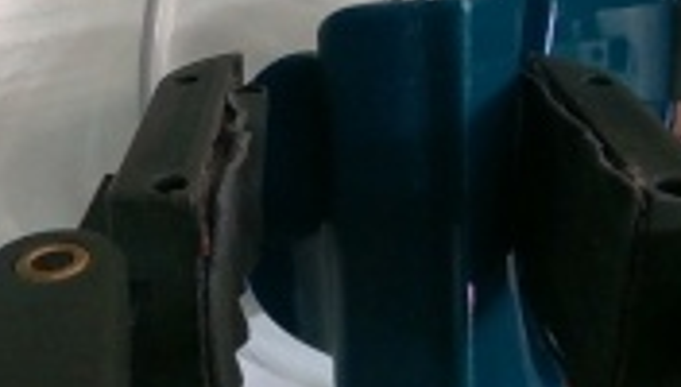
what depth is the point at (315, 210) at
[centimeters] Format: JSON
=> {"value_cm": 10.7}
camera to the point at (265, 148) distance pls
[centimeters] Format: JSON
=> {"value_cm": 10.4}
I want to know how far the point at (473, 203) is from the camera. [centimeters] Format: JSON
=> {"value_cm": 9.6}
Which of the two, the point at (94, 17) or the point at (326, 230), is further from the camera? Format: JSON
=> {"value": "point at (94, 17)"}
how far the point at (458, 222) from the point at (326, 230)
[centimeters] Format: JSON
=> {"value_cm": 1.7}
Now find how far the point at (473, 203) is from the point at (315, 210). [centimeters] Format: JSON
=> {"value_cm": 2.2}
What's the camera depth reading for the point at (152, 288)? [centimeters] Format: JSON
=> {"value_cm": 7.6}
